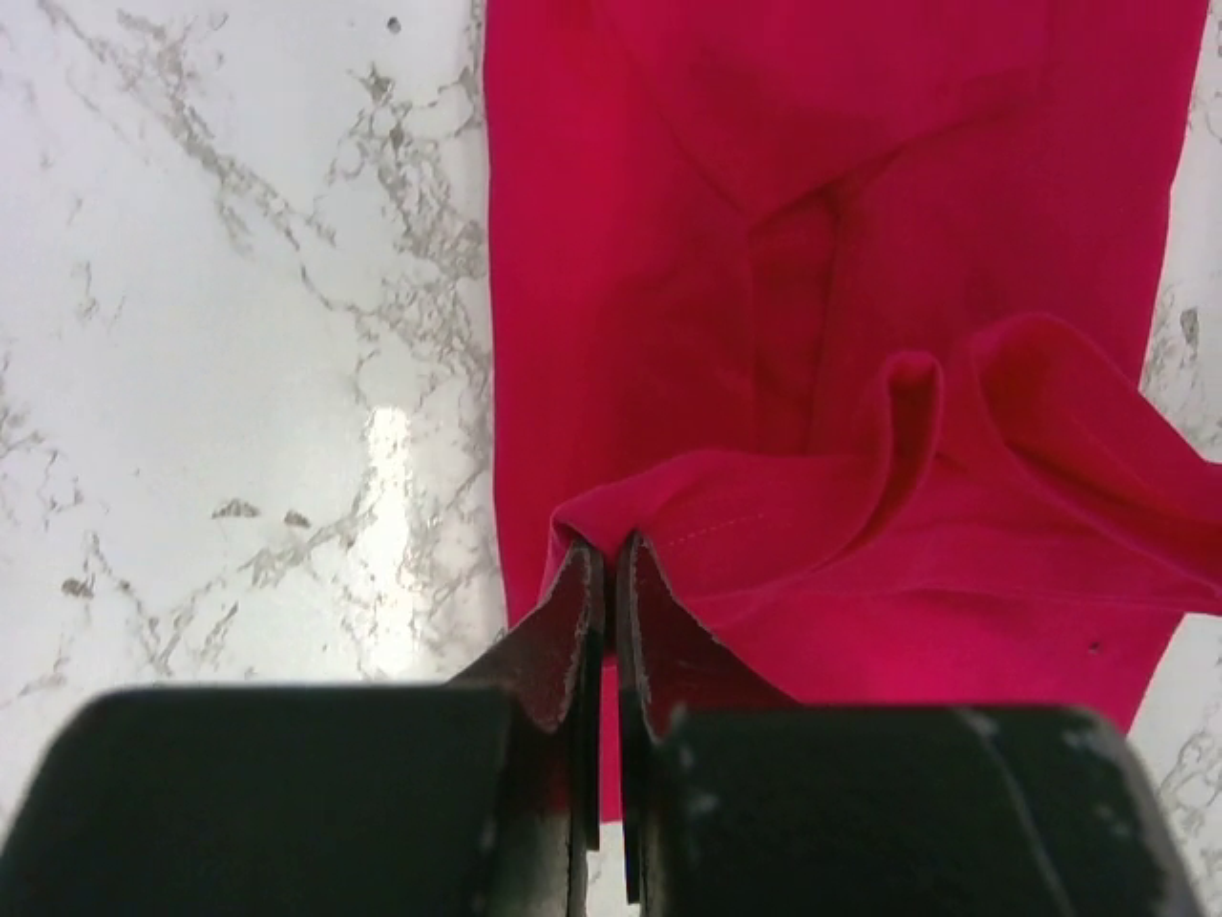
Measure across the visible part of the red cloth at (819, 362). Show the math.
Actual size ~ 23.5 cm
Opposite edges: (497, 362), (1140, 362)
Apparent size = 1140 - 497 = 643 px
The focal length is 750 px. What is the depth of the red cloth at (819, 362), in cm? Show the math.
Depth = focal length * actual size / apparent size = 750 * 23.5 / 643 = 27.4 cm
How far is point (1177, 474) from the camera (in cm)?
19.3
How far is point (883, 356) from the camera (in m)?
0.26
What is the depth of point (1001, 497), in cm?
20.7
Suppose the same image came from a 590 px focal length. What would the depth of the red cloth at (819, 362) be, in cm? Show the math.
Depth = focal length * actual size / apparent size = 590 * 23.5 / 643 = 21.6 cm
